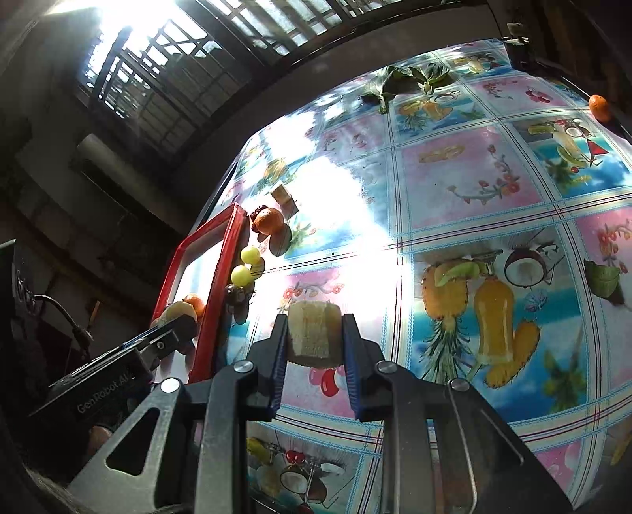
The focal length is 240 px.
Estimate the camera's range to the spot at pixel (398, 273). Use centimetres. 18.2 centimetres.
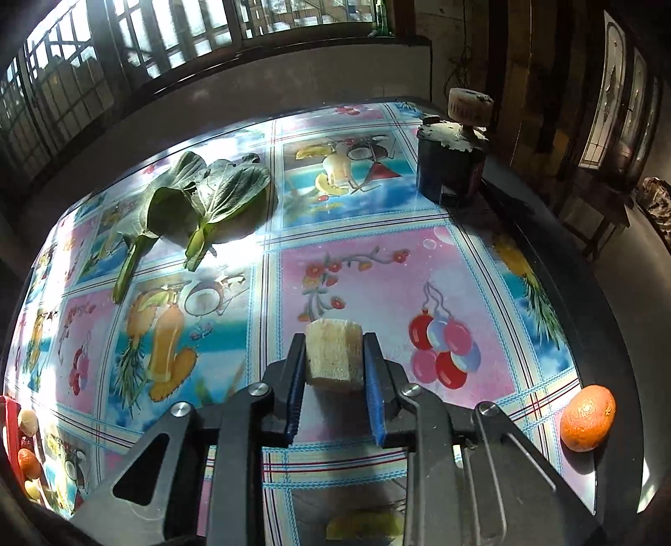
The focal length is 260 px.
Estimate the camera's range to the spot at pixel (305, 269). Use centimetres. 17.1 centimetres.
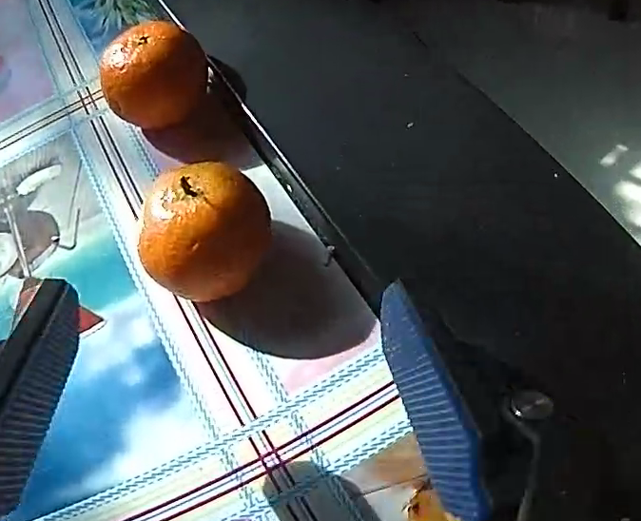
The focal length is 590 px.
Estimate the camera's range to the spot at pixel (38, 401). Use centimetres. 8.7 centimetres.
